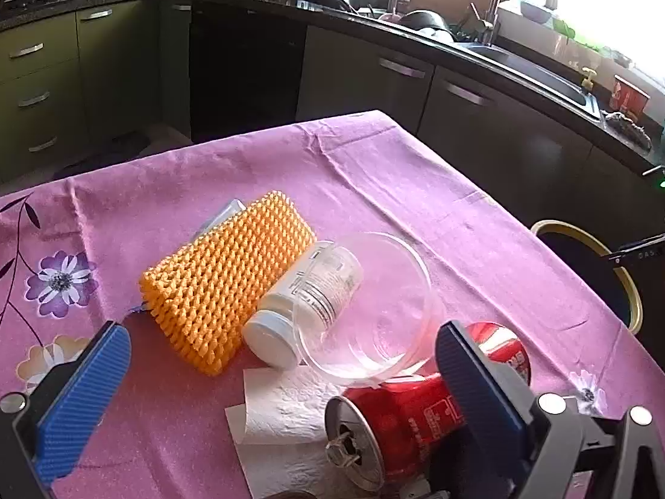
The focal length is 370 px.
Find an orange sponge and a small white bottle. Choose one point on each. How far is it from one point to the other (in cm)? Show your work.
Orange sponge: pixel (203, 290), depth ~ 21.3 cm
Small white bottle: pixel (321, 290), depth ~ 21.5 cm
Gap across the image ~ 6.9 cm
Depth gap = 21.5 - 21.3 = 0.2 cm
Distance = sqrt(gap across the image**2 + depth gap**2) = sqrt(6.9**2 + 0.2**2) = 6.9 cm
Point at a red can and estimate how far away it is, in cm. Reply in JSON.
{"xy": [381, 432], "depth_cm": 13.5}
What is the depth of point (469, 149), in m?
0.774
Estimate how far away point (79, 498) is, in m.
0.136
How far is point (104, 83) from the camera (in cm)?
142.3
